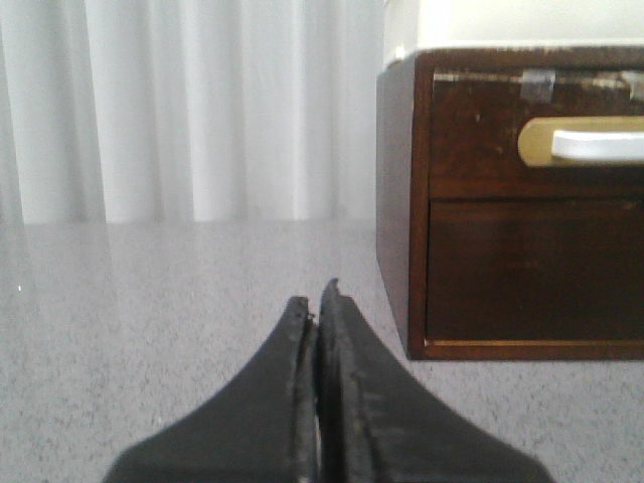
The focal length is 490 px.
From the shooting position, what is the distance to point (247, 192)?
786 millimetres

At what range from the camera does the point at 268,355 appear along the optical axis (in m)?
0.084

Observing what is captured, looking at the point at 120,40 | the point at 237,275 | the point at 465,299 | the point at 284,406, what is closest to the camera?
the point at 284,406

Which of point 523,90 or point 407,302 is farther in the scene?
point 407,302

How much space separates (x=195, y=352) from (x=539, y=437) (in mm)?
238

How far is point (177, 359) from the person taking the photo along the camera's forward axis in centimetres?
36.4

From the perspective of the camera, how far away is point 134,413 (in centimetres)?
30.2

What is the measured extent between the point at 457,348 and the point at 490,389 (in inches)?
1.55

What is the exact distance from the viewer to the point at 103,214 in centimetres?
80.3

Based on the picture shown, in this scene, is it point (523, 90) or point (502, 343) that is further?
point (502, 343)

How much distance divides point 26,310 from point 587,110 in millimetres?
488

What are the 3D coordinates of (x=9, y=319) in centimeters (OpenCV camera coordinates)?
(-27.7, 8.9, 44.0)

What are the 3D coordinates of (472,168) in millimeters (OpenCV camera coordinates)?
(98, -33, 324)

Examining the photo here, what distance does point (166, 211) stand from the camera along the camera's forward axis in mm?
793

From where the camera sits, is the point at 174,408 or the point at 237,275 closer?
the point at 174,408

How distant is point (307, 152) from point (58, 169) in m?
0.392

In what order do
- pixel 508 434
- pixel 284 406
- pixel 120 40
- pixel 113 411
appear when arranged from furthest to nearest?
pixel 120 40 → pixel 113 411 → pixel 508 434 → pixel 284 406

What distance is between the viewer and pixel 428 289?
0.344m

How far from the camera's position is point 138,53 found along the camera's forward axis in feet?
2.396

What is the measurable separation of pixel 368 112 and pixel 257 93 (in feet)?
0.563

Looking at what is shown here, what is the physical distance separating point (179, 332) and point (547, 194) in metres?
0.299

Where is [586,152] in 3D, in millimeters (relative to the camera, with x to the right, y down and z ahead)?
(153, -39, 290)

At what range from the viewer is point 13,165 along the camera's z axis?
0.772 m
